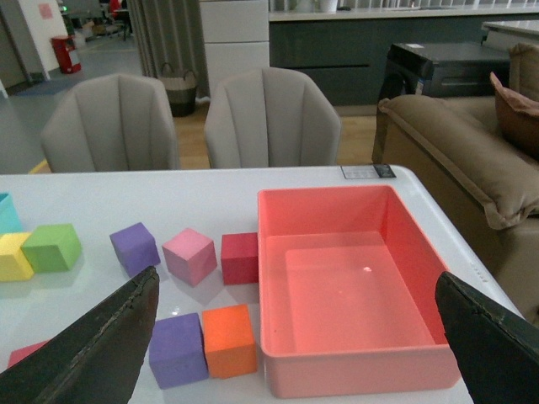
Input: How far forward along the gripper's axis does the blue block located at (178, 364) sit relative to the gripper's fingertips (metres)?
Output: Something like 0.165 metres.
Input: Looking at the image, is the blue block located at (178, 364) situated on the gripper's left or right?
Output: Should be left.
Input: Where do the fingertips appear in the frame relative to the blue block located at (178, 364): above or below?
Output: The fingertips appear above the blue block located at (178, 364) in the frame.
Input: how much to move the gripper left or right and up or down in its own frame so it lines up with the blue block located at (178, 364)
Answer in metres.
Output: Shift 0.113 metres left and 0.281 metres down.
